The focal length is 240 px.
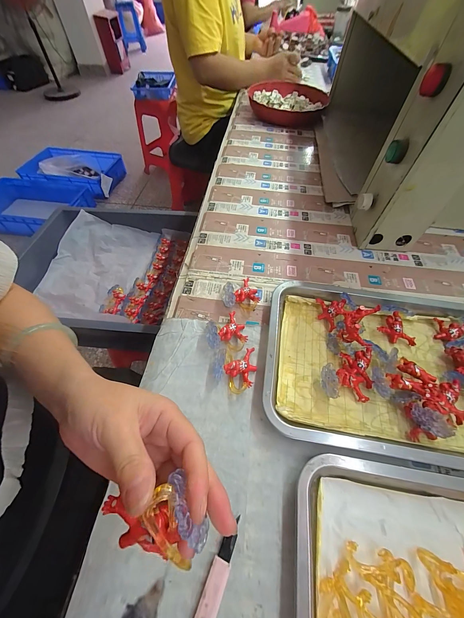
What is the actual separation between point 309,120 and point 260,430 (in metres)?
0.849

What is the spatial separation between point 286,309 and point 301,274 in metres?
0.080

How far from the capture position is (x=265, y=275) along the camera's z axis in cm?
39.5

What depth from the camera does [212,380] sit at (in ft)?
0.972

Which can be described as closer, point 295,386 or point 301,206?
point 295,386

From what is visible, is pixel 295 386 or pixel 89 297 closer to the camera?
pixel 295 386

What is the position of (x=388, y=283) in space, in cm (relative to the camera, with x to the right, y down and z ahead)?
(25.7, -4.2, 39.6)

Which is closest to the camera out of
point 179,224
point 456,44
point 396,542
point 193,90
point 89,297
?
point 396,542

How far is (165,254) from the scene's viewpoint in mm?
752

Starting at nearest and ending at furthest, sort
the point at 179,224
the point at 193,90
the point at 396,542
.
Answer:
the point at 396,542 < the point at 179,224 < the point at 193,90

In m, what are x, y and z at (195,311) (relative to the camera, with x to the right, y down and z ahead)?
(-0.053, 0.004, 0.353)

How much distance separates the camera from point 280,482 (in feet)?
0.794

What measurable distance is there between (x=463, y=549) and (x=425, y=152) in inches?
16.60

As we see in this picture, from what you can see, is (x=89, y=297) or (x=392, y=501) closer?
(x=392, y=501)

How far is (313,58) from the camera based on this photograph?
4.044 ft

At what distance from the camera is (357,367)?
0.299 metres

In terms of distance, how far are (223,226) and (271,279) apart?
0.511ft

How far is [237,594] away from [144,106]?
2548 millimetres

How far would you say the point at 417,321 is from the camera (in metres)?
0.349

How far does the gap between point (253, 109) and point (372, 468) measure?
3.188 ft

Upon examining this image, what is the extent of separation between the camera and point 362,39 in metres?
0.586

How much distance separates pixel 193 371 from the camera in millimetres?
302

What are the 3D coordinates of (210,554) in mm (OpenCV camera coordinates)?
(-19, 216, 212)
